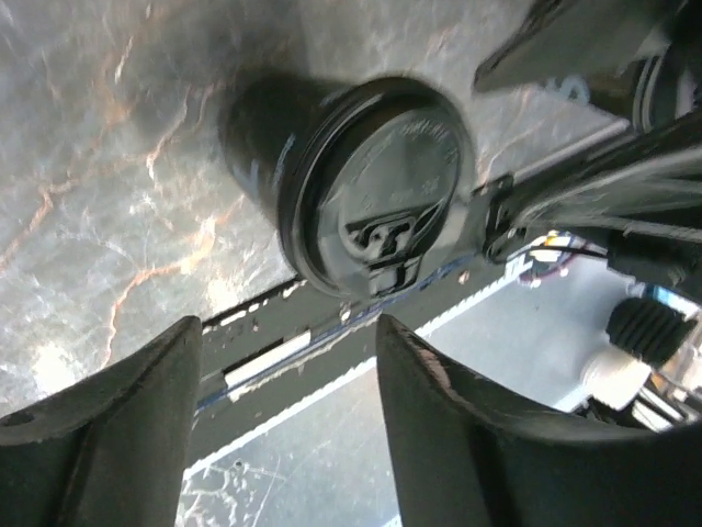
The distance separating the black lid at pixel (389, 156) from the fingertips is 0.07m.
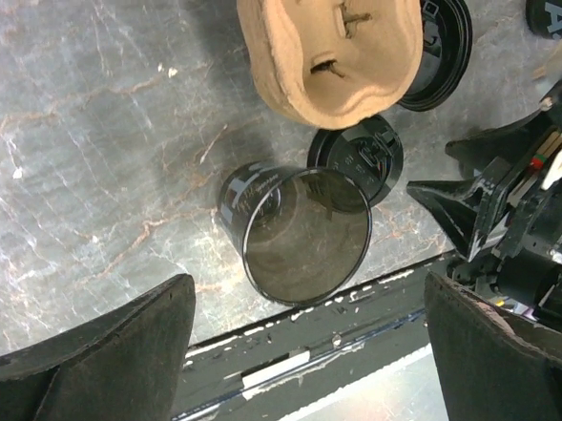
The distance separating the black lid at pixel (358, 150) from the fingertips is 0.21m.
